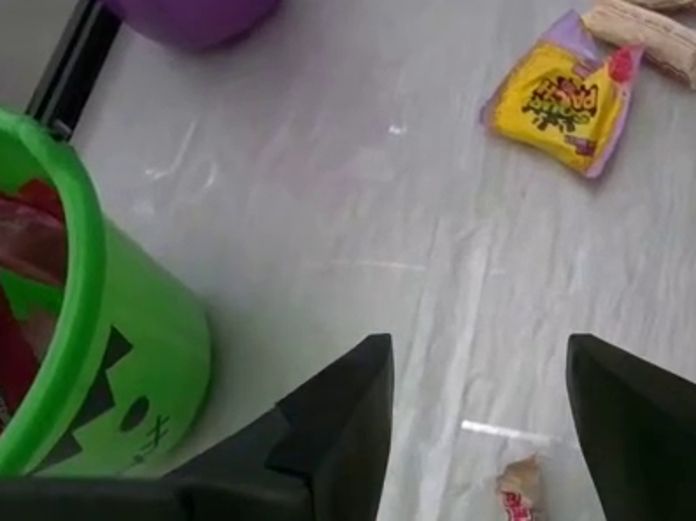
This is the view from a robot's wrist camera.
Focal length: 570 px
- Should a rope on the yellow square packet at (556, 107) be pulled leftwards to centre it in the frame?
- yes
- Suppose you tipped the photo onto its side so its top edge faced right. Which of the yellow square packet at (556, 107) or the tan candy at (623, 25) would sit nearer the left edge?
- the yellow square packet
